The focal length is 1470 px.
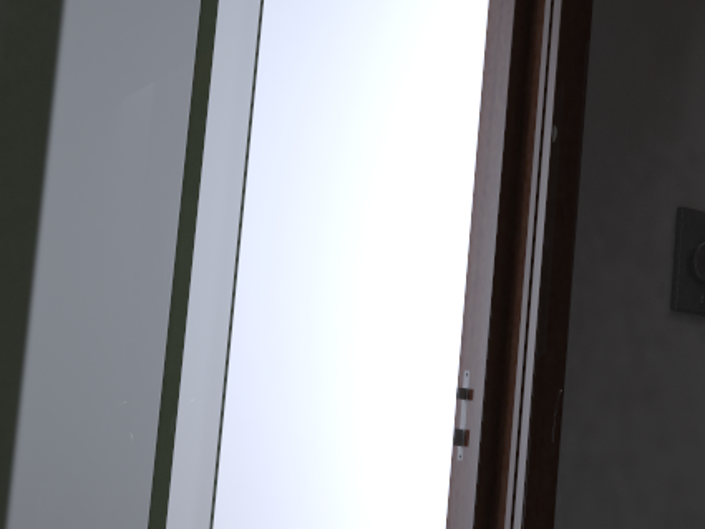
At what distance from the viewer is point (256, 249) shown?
12.1 feet

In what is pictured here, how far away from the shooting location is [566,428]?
7.08 feet

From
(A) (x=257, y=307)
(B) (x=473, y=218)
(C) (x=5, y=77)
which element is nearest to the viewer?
(C) (x=5, y=77)

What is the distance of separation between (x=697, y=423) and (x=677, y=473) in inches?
3.4

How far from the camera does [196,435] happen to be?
1.07 m

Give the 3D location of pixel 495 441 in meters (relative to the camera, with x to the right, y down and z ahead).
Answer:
(0.21, 0.27, 2.18)

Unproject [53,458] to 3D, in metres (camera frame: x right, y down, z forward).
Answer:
(-0.21, 0.13, 1.02)

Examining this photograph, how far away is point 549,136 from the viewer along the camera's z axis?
2.19 meters

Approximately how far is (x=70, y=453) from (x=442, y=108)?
307 centimetres

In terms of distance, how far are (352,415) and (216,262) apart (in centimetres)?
273

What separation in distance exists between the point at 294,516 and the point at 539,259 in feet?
5.57

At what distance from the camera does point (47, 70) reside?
3.42 feet

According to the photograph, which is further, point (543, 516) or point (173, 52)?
point (543, 516)

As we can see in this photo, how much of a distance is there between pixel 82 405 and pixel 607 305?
51.9 inches

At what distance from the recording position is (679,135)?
7.60 ft

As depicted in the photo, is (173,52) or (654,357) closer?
(173,52)

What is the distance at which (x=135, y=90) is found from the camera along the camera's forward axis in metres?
1.07

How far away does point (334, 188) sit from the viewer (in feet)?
12.5

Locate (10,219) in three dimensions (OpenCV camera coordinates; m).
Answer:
(-0.23, -0.03, 1.02)

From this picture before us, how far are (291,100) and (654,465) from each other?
1.82 m

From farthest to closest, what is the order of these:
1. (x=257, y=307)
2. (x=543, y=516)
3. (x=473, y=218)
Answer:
1. (x=257, y=307)
2. (x=473, y=218)
3. (x=543, y=516)

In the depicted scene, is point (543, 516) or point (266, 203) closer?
point (543, 516)

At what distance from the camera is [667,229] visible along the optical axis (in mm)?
2287
